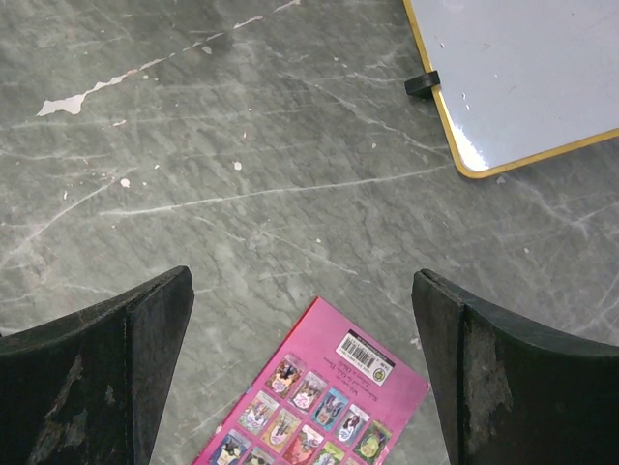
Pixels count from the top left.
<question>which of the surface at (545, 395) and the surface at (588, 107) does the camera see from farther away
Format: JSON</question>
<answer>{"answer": "surface at (588, 107)"}</answer>
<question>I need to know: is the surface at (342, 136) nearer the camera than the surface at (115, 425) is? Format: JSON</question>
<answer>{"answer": false}</answer>
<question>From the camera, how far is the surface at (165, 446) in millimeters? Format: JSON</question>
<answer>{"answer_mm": 299}</answer>
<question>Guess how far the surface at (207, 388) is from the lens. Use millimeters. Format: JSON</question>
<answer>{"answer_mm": 310}</answer>
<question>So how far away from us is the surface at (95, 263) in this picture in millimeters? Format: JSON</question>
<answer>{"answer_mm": 305}</answer>
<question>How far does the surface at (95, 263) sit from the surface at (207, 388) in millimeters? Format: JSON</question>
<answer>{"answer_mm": 137}</answer>
